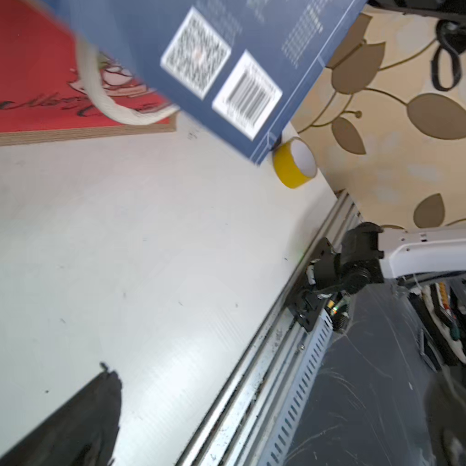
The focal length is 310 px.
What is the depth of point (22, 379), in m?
0.261
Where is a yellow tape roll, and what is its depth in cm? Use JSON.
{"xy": [294, 159], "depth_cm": 59.9}
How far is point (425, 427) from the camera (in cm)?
68.8
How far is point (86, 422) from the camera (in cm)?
7.8
